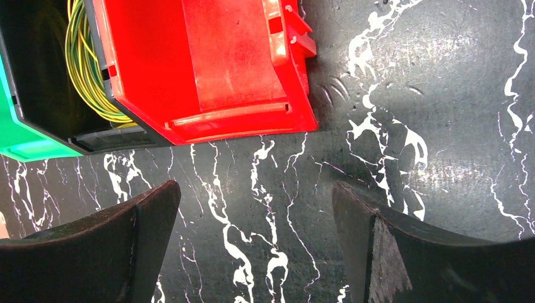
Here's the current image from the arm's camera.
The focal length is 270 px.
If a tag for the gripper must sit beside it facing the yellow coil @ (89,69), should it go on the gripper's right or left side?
left
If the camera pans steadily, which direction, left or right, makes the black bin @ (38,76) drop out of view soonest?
right
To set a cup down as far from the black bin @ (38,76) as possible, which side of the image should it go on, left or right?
right
